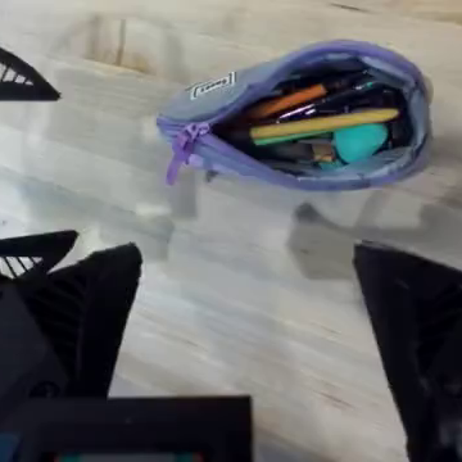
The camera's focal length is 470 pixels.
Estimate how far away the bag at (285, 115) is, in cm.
36.0
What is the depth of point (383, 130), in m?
0.366
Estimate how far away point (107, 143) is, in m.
0.483
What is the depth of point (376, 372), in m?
0.417
